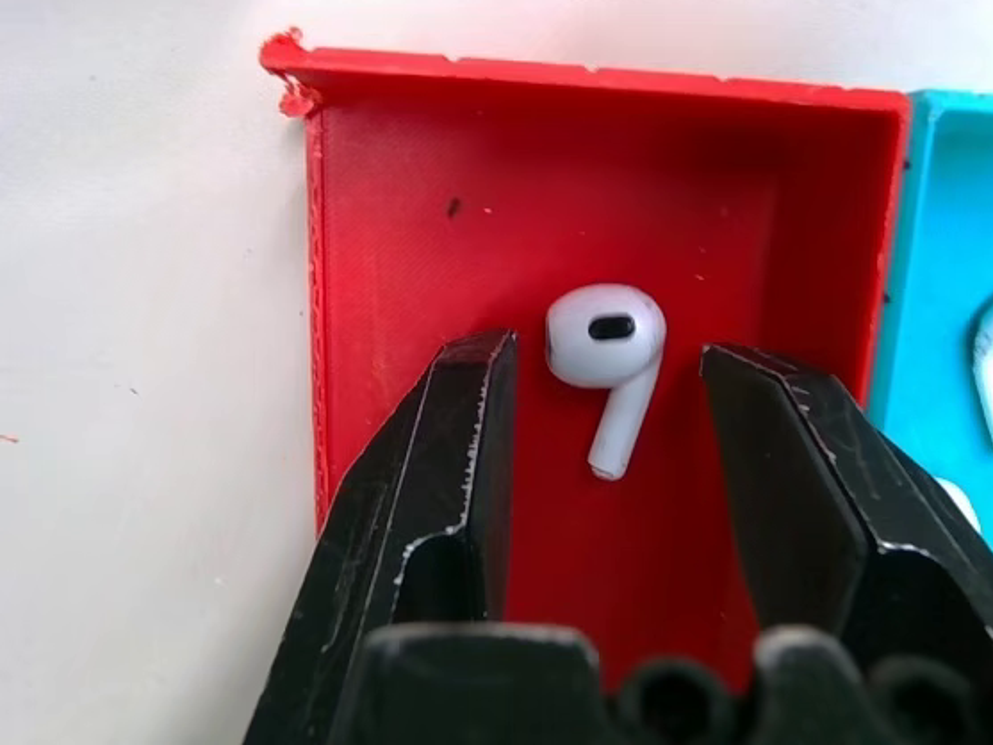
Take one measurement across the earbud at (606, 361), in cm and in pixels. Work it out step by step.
Physical span ≈ 3.0 cm
Opposite edges: (606, 284), (606, 480)
Span in pixels = 480 - 284 = 196 px
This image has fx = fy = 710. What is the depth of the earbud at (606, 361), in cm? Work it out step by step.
Distance from the camera = focal length * physical span / span in pixels = 710 * 3.0 / 196 = 10.9 cm
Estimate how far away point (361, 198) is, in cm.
10.2
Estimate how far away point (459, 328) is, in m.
0.107
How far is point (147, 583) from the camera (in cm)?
11.4
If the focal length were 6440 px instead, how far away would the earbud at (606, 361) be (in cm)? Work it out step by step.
Distance from the camera = focal length * physical span / span in pixels = 6440 * 3.0 / 196 = 98.6 cm
